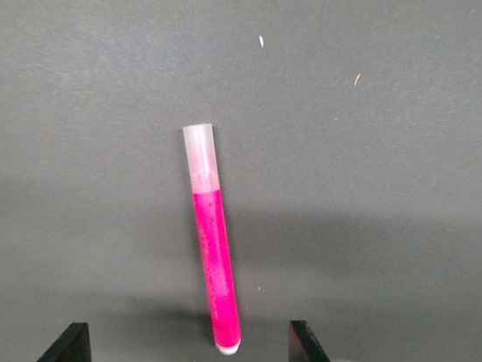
Prompt: Robot, how far forward along the gripper's pointing direction is the pink marker at (198,136) from your fingertips in centimetres? Just the number.
Response: 2.5

Prompt: Need to align with the pink marker at (198,136): what's my horizontal and vertical correction in centimetres? Just the number. Count left and down as positive.
Response: [-0.3, -10.2]

